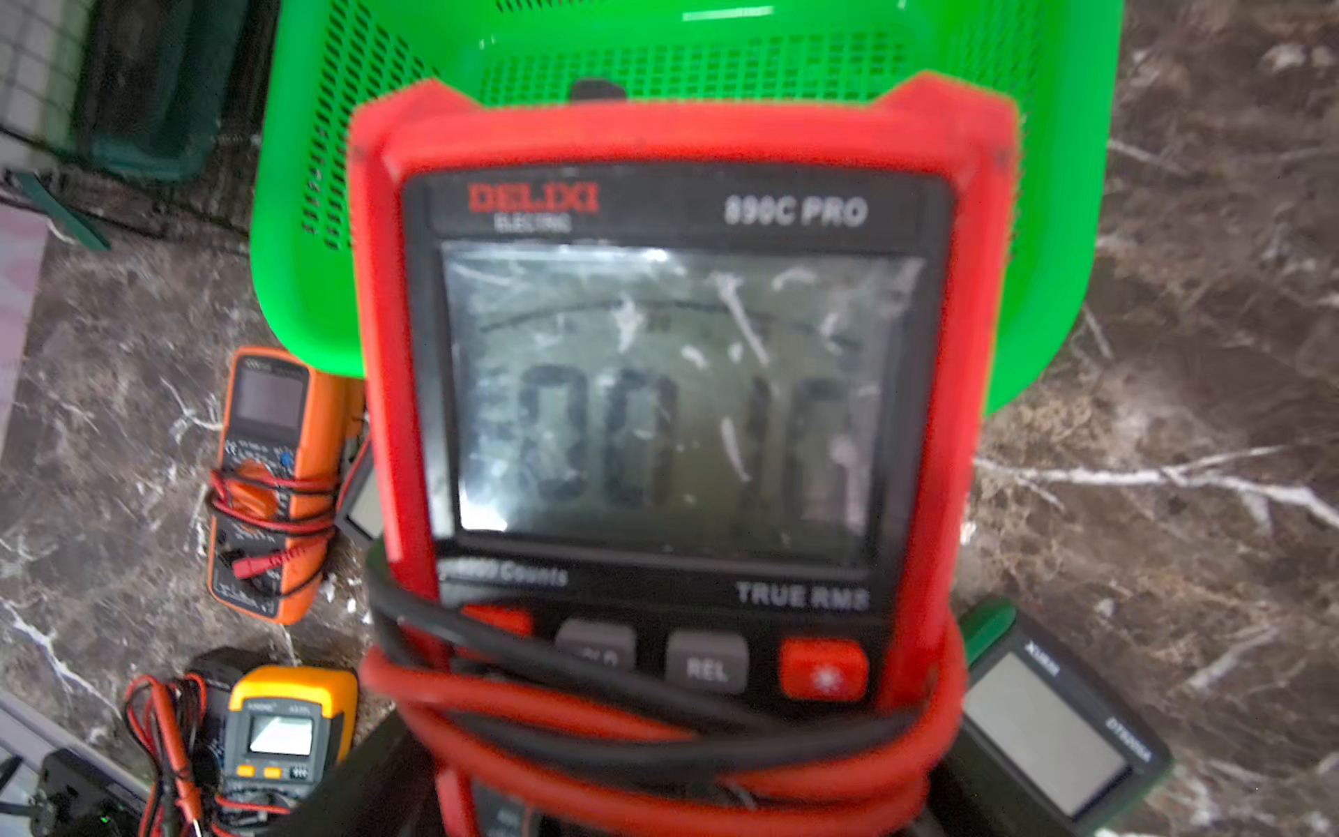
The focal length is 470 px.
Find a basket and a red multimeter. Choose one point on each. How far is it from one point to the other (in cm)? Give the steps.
Basket: pixel (509, 50), depth ≈ 31.9 cm
Red multimeter: pixel (681, 303), depth ≈ 6.0 cm
Gap across the image ≈ 24.6 cm
Depth gap = 31.9 − 6.0 = 25.9 cm
Total distance = √(gap across the image² + depth gap²) = √(24.6² + 25.9²) = 35.7 cm
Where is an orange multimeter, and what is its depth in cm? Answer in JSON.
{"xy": [295, 411], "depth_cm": 31.1}
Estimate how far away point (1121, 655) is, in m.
0.228
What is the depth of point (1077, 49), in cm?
16.2
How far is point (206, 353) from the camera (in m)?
0.392
